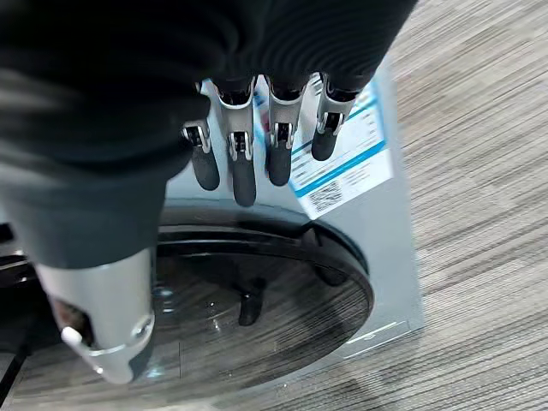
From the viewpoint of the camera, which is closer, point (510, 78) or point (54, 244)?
point (54, 244)

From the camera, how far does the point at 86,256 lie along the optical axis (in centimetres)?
6.1

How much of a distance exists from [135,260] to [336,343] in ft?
1.359

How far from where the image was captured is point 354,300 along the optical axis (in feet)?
0.999

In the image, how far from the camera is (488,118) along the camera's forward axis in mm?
642

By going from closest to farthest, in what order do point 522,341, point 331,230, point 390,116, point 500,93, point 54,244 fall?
point 54,244
point 390,116
point 331,230
point 522,341
point 500,93

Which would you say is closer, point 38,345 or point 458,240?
point 38,345

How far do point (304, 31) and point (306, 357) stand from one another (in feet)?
1.585

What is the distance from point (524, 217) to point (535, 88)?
35.5 cm

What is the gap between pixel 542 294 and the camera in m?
0.444

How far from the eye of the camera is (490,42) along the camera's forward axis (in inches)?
29.51

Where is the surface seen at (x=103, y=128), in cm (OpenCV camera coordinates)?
(-2.7, -1.5, 4.6)

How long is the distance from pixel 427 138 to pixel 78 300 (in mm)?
815

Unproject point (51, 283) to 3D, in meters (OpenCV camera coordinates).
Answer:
(-0.050, 0.016, 0.065)

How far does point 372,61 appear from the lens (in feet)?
0.244

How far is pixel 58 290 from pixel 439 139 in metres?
0.814

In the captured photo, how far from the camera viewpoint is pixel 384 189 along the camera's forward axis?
19.8 cm

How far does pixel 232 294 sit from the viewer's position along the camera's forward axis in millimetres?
268

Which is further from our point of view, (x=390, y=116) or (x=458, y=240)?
(x=458, y=240)

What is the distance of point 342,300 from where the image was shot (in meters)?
0.308

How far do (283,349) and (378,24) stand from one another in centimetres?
42.7

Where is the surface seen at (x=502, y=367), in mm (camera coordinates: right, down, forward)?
(388, 241, 427)

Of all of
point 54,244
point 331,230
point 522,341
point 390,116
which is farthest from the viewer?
point 522,341
